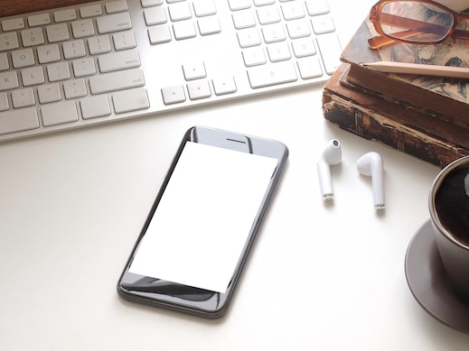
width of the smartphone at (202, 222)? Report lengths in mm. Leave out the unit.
69

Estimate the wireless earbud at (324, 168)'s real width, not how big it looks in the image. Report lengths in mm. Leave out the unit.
15

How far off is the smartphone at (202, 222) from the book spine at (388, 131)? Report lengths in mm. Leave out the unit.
138

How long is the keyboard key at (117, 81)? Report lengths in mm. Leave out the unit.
38

